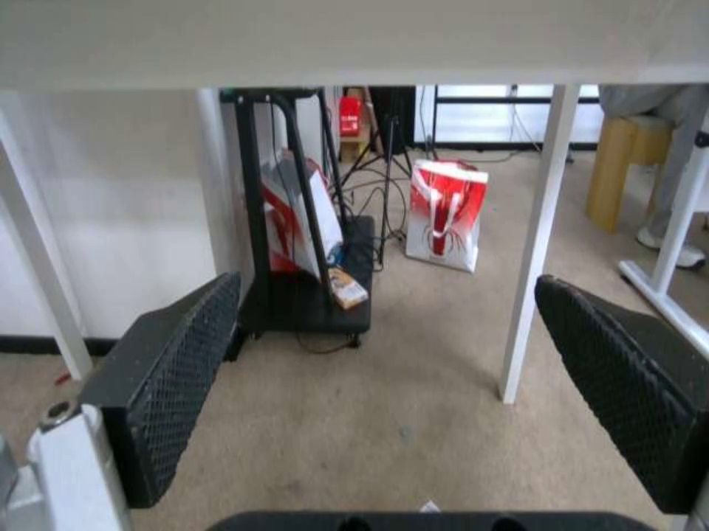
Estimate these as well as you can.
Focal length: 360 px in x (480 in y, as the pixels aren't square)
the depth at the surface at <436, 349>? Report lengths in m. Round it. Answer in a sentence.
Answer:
The surface at <436, 349> appears at a camera distance of 1.1 m.
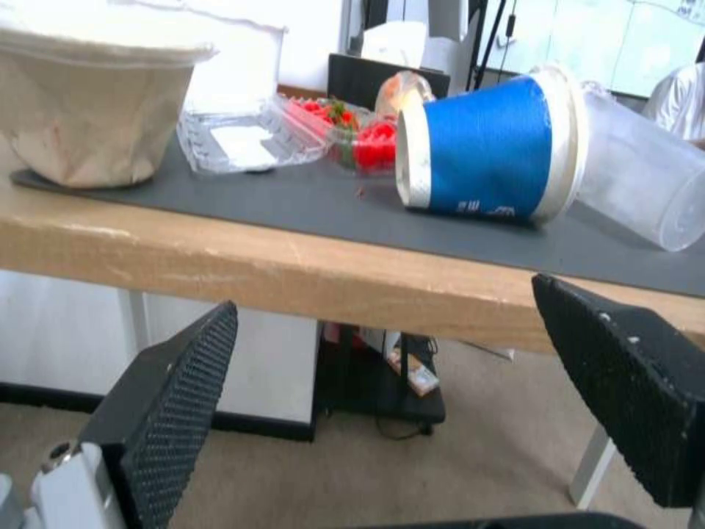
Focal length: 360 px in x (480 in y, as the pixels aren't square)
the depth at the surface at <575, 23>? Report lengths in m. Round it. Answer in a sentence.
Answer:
The surface at <575, 23> appears at a camera distance of 2.3 m.
